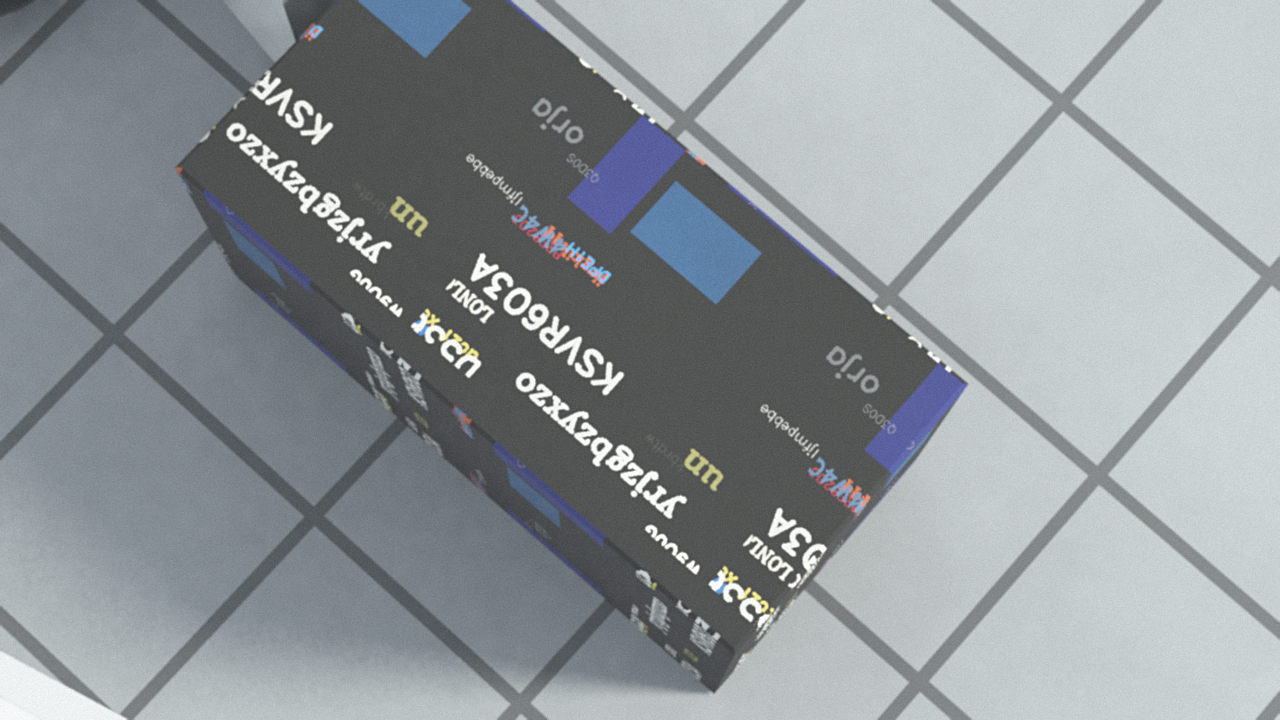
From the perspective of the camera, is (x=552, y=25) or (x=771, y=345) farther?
(x=552, y=25)

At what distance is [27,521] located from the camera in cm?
50.2

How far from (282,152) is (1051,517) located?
0.172 metres

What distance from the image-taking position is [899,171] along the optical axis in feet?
1.708

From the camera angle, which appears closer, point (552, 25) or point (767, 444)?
point (767, 444)

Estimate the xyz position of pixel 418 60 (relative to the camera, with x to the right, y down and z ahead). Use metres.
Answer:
(-0.039, -0.053, 0.445)

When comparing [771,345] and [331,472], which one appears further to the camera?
[331,472]

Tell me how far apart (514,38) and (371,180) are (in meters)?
0.036

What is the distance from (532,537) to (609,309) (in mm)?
82

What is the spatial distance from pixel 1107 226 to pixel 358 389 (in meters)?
0.156

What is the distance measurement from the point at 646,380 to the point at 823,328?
0.104 ft

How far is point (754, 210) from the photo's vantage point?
440 mm

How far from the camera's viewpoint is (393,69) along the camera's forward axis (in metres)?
0.444

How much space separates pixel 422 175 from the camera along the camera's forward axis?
1.444 ft

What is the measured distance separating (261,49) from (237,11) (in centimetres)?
1.0

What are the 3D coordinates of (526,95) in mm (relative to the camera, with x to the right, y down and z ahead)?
(-20, -46, 443)

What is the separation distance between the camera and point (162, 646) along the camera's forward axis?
49.7 centimetres

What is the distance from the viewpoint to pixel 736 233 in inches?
17.27

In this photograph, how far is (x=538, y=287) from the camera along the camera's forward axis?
0.436 metres

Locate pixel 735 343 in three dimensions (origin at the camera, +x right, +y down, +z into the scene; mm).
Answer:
(16, -3, 434)

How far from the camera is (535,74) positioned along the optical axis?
0.444m
